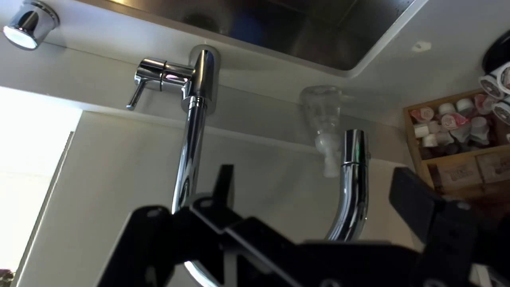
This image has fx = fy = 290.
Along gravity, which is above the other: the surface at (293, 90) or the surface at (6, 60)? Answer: The surface at (6, 60)
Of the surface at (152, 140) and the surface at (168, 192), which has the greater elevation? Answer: The surface at (168, 192)
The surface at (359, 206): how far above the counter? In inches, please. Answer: ~12 inches
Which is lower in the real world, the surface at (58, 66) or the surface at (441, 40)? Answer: The surface at (441, 40)
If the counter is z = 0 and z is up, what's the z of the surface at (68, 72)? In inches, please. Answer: ~2 inches
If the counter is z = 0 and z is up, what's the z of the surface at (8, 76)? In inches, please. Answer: ~3 inches
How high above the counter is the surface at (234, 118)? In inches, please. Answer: ~3 inches
